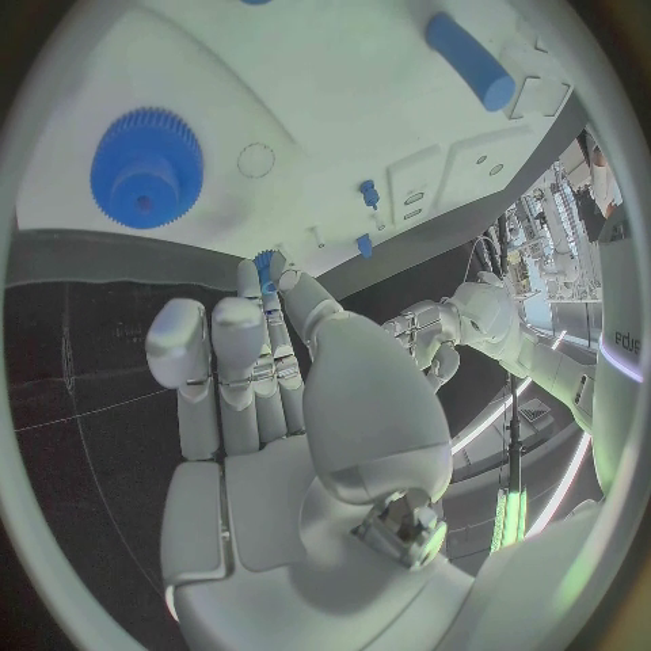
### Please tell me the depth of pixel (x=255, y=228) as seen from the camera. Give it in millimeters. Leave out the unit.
164

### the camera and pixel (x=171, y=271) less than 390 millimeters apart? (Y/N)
Y

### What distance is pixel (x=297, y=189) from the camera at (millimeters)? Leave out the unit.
136

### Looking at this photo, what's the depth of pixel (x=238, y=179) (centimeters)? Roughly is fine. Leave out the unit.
10

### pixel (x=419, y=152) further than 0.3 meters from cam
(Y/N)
N

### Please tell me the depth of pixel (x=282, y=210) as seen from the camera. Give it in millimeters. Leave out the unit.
156

